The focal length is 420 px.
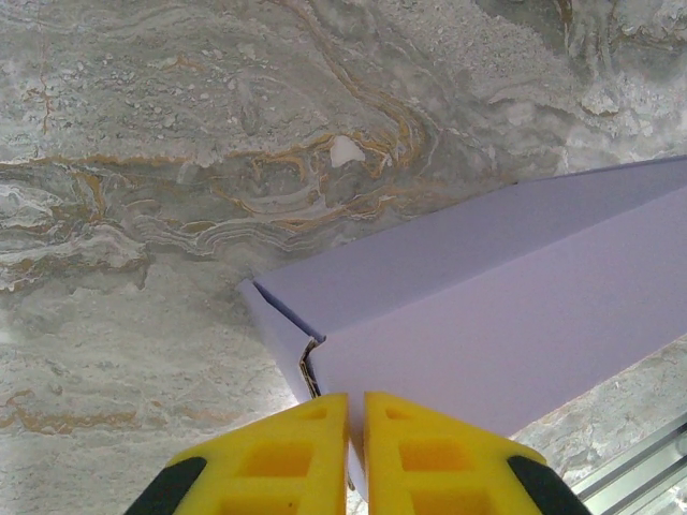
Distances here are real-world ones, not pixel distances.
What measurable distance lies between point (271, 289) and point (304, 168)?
85 millimetres

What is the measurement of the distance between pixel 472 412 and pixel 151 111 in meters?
0.205

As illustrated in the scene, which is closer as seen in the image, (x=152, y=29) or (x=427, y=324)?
(x=427, y=324)

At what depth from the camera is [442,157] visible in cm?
27.2

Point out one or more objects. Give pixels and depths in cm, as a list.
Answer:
- lavender paper box (515,311): 11.6 cm

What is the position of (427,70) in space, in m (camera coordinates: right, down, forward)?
(0.050, -0.119, 0.264)

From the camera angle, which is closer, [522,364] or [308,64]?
[522,364]

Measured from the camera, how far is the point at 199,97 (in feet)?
0.723

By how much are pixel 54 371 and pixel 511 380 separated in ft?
0.700

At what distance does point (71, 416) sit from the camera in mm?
210

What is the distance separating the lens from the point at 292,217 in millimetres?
241

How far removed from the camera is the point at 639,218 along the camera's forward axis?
13.7 centimetres

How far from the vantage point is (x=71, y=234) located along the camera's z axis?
0.205 m

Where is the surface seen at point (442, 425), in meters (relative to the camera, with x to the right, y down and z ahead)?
(0.016, 0.029, 0.073)

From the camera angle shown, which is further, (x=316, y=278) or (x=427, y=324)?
(x=316, y=278)

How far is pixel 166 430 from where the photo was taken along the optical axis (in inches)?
8.87

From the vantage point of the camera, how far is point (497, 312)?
0.376ft

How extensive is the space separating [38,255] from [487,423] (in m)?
0.213
